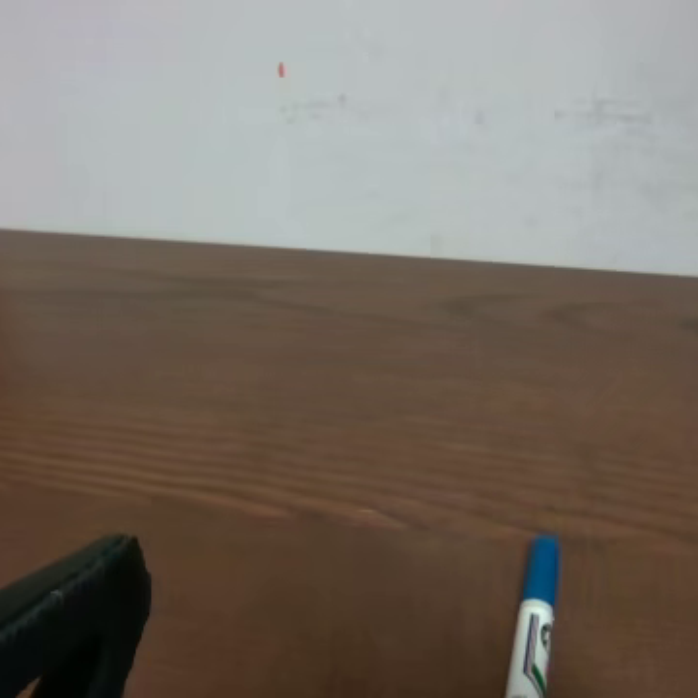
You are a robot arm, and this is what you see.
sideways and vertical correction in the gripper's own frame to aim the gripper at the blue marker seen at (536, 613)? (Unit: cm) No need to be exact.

right 4 cm, then down 15 cm

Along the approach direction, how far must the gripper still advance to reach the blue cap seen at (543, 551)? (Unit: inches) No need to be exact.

6 in

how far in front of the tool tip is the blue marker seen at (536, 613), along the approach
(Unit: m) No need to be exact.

0.12 m

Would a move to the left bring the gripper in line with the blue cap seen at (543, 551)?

no

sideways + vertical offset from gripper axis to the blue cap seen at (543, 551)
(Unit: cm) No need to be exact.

right 5 cm, then down 15 cm

